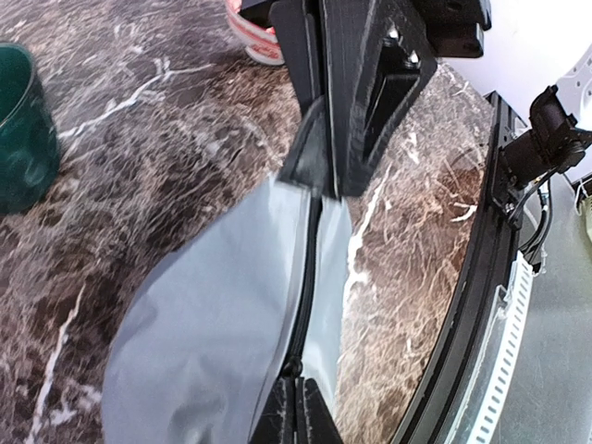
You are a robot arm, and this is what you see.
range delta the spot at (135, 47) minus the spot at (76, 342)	9.2 centimeters
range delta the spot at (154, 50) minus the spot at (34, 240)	8.7 centimeters
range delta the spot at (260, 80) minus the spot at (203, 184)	5.6 centimeters
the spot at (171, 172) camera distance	21.7 centimeters
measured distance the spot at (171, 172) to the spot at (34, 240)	11.1 centimeters
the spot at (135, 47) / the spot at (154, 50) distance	1.9 centimeters
